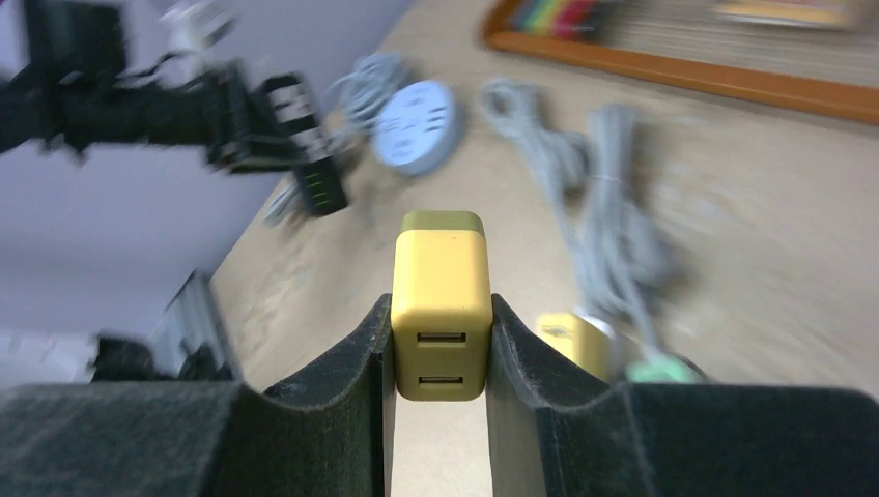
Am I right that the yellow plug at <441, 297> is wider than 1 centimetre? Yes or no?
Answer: yes
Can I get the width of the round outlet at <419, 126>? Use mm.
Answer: 108 millimetres
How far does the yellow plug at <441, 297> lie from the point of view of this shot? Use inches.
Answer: 4 inches
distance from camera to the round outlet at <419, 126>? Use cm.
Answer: 51 centimetres
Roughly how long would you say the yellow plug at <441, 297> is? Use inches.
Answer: 2 inches
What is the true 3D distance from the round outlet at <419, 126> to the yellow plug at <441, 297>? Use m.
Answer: 0.43 metres
